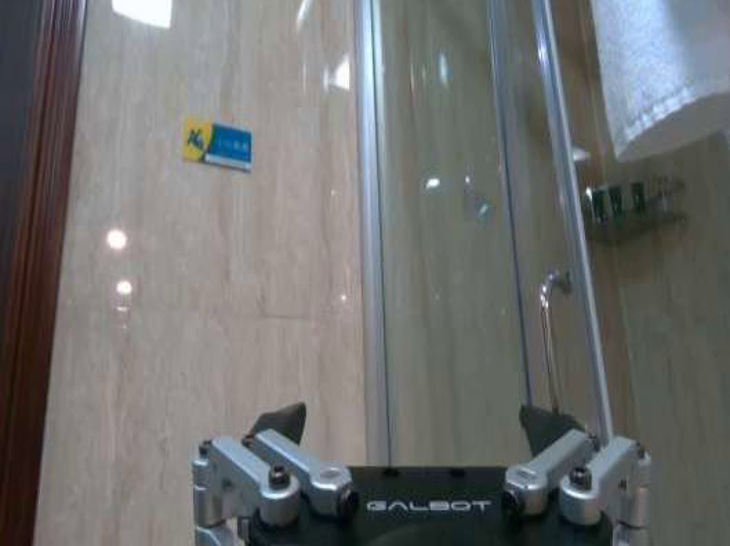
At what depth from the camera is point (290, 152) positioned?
906mm

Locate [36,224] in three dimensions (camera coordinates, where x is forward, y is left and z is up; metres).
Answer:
(0.690, 0.490, 0.055)

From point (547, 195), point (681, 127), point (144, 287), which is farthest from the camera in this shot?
point (144, 287)

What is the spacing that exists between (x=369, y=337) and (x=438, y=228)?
22.6 centimetres

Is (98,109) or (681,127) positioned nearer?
(681,127)

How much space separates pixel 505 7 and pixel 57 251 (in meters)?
0.715

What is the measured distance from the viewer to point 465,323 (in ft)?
2.232

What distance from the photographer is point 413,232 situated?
0.841 m

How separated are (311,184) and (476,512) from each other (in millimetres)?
827

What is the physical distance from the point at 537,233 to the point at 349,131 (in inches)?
20.55

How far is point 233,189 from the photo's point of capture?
33.19 inches

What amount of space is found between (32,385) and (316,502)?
0.698 metres

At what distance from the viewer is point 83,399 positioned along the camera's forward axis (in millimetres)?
685

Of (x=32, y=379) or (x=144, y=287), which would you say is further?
(x=144, y=287)

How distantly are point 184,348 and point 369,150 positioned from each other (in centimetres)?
47.2

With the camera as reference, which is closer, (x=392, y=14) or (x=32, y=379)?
(x=32, y=379)

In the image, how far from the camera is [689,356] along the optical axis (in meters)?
1.119

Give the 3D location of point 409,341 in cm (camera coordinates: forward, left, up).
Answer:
(81.1, -8.0, -9.2)

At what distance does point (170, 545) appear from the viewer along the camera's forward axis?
68.9cm

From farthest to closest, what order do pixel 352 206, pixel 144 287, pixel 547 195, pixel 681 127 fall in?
pixel 352 206, pixel 144 287, pixel 547 195, pixel 681 127

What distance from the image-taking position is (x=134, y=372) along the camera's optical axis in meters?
0.719

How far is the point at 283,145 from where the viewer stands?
2.963 feet

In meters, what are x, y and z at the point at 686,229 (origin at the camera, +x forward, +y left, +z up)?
(1.154, -0.868, 0.088)
